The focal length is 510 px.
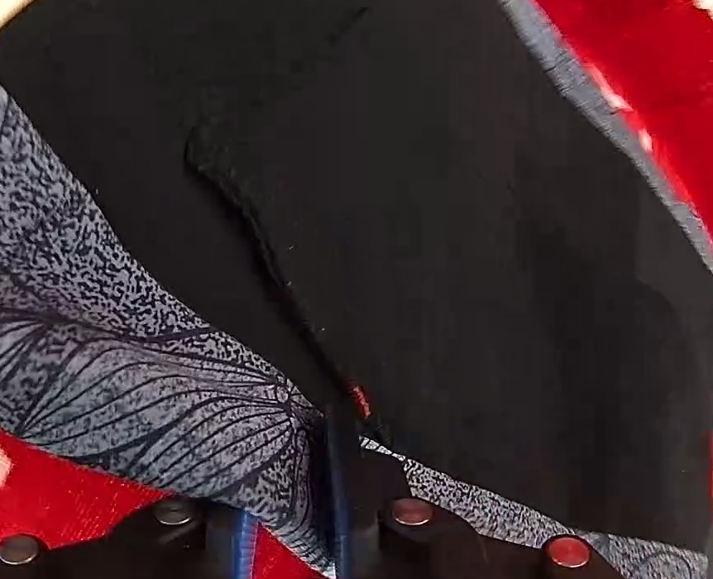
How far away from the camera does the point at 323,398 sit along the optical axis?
0.516 ft

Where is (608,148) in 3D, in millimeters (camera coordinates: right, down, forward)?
(168, -89, 295)

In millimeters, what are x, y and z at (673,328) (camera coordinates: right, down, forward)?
(216, 28, 295)

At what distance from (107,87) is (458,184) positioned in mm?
140

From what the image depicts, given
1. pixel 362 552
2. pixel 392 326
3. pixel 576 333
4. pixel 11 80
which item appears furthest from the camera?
pixel 576 333

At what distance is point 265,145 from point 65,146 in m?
0.06

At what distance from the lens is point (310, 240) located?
15.9cm

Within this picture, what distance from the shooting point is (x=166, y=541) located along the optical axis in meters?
0.07

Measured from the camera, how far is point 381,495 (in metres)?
0.09

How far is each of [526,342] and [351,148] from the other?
11.1 centimetres

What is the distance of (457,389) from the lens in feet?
0.61

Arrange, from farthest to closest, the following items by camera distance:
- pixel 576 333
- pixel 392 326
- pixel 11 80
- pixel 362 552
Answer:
pixel 576 333, pixel 392 326, pixel 11 80, pixel 362 552

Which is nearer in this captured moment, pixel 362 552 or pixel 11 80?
pixel 362 552

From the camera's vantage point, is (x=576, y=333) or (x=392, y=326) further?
(x=576, y=333)

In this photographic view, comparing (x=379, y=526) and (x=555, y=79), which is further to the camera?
(x=555, y=79)

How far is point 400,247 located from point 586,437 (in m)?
0.14

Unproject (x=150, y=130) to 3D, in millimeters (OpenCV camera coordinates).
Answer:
(-58, -46, 132)

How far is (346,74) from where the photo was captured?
180 mm

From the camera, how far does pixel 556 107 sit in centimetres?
27.0

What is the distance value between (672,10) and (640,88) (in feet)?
0.30

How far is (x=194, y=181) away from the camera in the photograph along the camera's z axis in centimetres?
13.8

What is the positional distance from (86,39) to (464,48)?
182mm

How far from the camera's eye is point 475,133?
220mm
